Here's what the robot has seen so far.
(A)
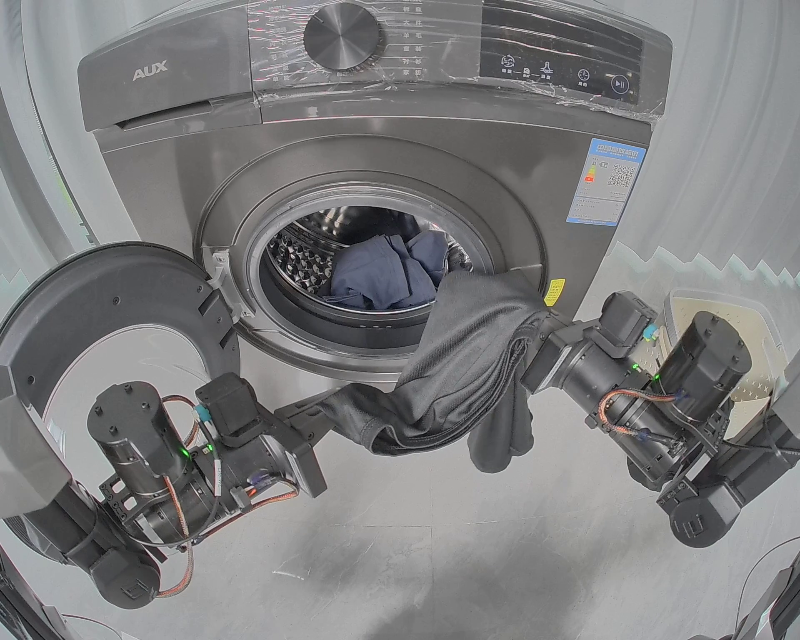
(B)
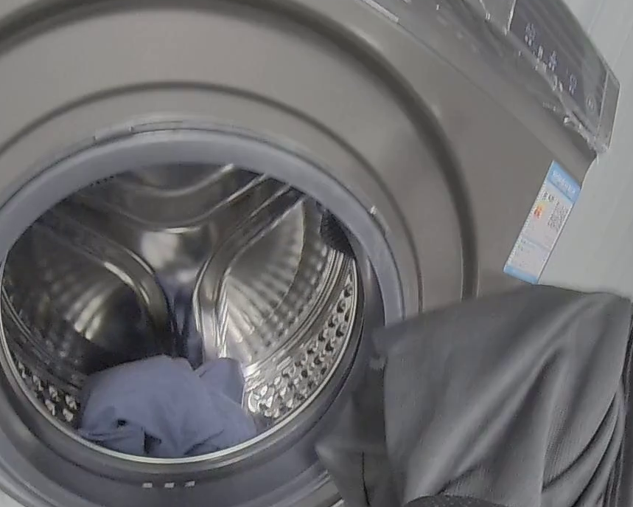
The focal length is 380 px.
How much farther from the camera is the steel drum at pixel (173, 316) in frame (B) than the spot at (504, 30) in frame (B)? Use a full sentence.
Taking the spot at (504, 30) in frame (B) as the reference, the steel drum at pixel (173, 316) in frame (B) is farther away by 28.9 centimeters.

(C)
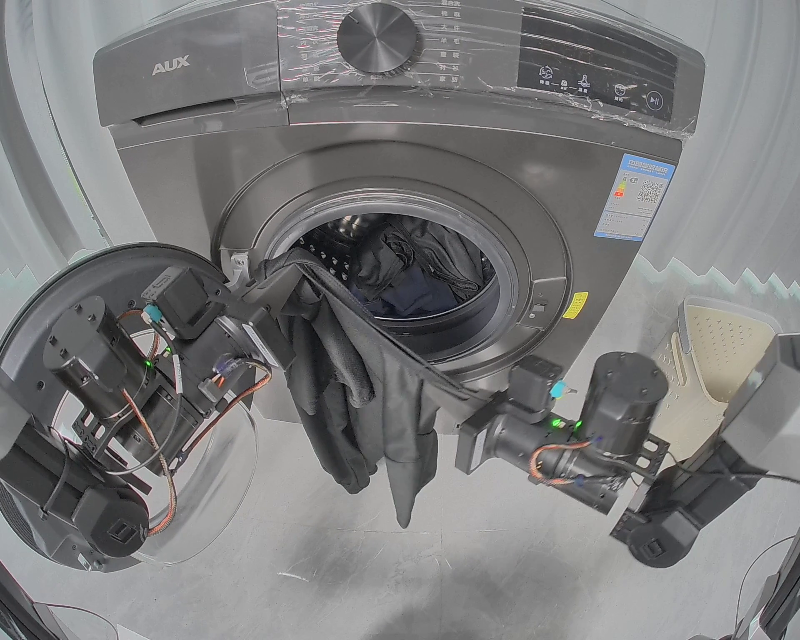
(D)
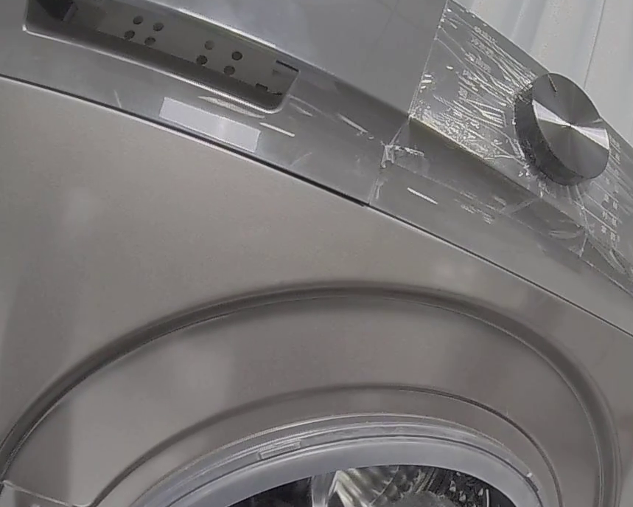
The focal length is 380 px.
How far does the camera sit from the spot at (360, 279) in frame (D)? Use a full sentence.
The estimated depth of the spot at (360, 279) in frame (D) from the camera is 16.2 centimeters.

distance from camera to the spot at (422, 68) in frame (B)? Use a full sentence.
Relative to the camera, the spot at (422, 68) in frame (B) sits at a depth of 22.6 centimeters.

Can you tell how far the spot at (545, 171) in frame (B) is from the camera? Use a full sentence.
The spot at (545, 171) in frame (B) lies at roughly 29.7 centimeters from the camera.

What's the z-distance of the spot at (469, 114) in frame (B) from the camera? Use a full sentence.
The estimated depth of the spot at (469, 114) in frame (B) from the camera is 25.0 centimeters.

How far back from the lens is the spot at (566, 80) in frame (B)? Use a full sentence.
The spot at (566, 80) in frame (B) appears at a camera distance of 26.4 centimeters.

